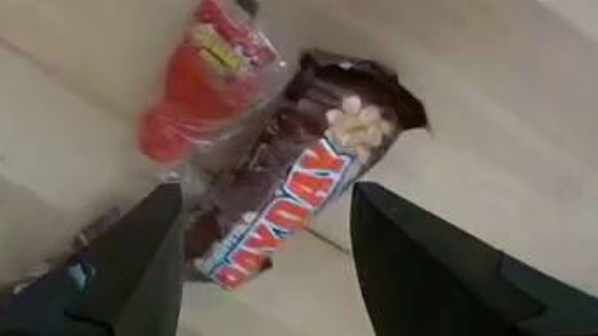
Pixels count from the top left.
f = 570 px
What distance separates the brown bar located at (287, 194) from the camera (cm)?
15.3

How far is the spot at (93, 312) from me, looking through this camera (cm)?
5.9

Is the spot at (299, 258) in front of the spot at (459, 103), as seen from the camera? True or false?
false

Is the spot at (280, 204) less than 7 centimeters from the camera? True or false?
false

How far away from the viewer does the spot at (134, 46) sit (cm)?
16.2

quick check: the spot at (393, 305) or the spot at (393, 112) closer to cam?
spot at (393, 305)

Measure the brown bar located at (287, 194) to the spot at (459, 103), straight line. Answer in cm.
6.0

